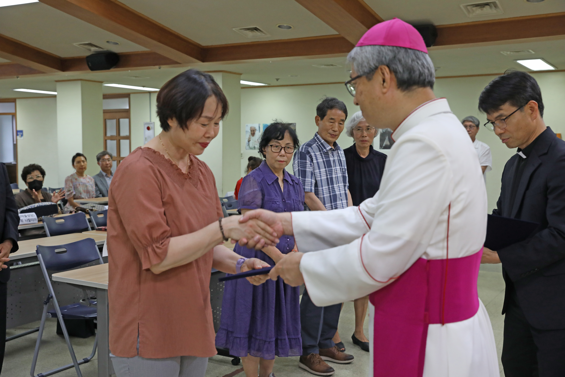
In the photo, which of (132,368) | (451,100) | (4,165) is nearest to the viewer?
(132,368)

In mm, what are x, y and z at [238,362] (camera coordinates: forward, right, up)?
(3869, -354, -1409)

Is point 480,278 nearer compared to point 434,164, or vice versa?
point 434,164

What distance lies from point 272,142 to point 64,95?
32.5ft

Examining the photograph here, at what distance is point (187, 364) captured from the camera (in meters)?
1.69

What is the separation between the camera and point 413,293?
1283mm

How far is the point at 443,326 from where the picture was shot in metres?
1.30

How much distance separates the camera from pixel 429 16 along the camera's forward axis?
640 centimetres

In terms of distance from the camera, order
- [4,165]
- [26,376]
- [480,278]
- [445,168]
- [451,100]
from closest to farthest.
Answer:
[445,168]
[4,165]
[26,376]
[480,278]
[451,100]

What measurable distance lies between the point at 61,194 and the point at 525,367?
6662mm

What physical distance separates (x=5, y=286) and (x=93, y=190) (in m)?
5.42

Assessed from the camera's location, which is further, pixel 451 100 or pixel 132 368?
pixel 451 100

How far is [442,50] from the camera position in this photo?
7.75 m

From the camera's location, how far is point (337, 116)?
388 centimetres

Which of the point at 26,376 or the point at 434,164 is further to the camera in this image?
the point at 26,376

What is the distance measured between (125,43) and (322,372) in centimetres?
694

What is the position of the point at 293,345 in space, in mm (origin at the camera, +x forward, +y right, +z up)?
(3145, 73, -1037)

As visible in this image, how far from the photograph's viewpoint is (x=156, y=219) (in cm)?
150

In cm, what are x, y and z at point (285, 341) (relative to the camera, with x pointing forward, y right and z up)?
(310, 2, -99)

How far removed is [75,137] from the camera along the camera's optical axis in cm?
1141

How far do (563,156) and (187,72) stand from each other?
157 cm

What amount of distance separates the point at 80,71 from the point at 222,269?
931 centimetres

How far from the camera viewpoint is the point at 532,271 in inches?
78.5
